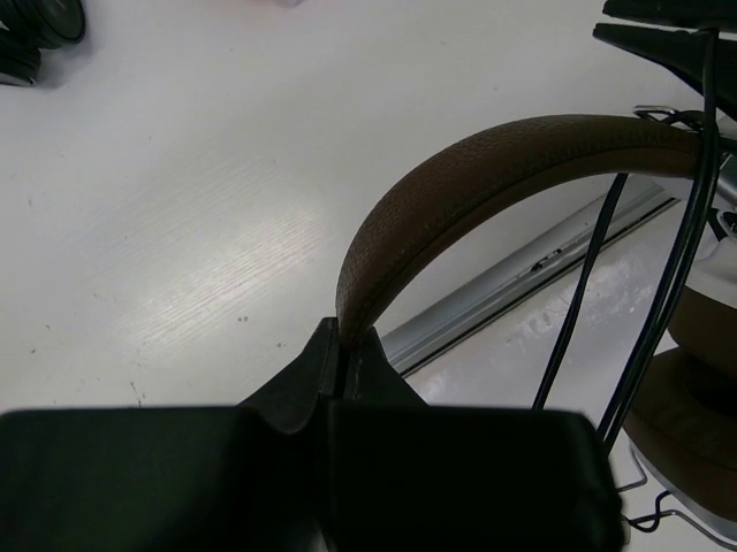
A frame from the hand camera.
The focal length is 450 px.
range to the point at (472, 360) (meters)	0.419
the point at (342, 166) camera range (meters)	0.406
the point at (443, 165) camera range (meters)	0.116
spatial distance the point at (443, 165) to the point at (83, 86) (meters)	0.406
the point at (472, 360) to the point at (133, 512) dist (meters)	0.409
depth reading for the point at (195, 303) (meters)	0.407
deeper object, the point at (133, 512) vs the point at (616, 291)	point at (616, 291)
